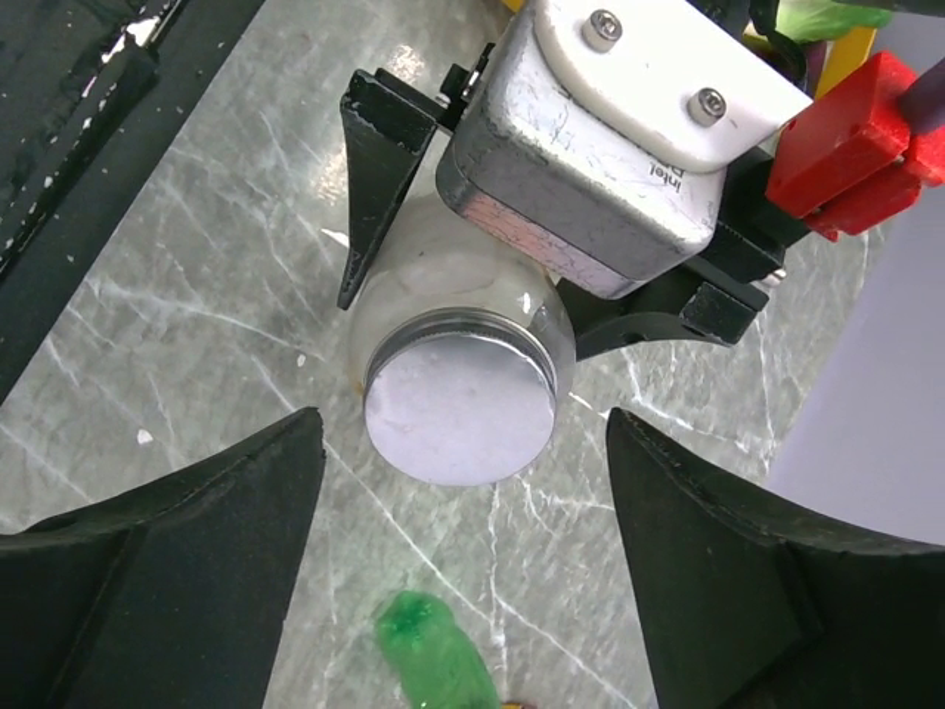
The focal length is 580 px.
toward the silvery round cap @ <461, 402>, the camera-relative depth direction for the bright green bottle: closer
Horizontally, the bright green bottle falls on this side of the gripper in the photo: left
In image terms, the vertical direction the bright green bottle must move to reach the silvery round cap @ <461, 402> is up.
